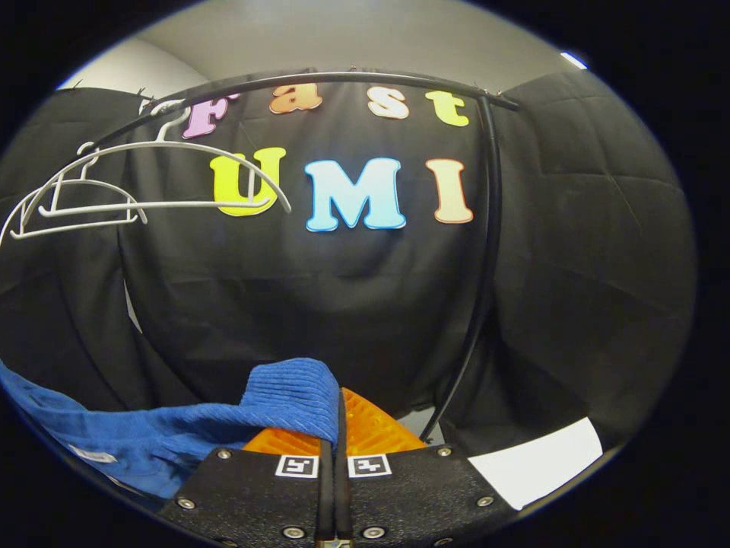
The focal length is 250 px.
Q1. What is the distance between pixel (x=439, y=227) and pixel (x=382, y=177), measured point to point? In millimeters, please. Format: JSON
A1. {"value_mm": 340}

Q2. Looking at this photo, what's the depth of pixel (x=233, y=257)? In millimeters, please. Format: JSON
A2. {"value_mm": 866}

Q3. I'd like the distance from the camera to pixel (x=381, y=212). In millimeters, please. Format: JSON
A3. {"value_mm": 956}

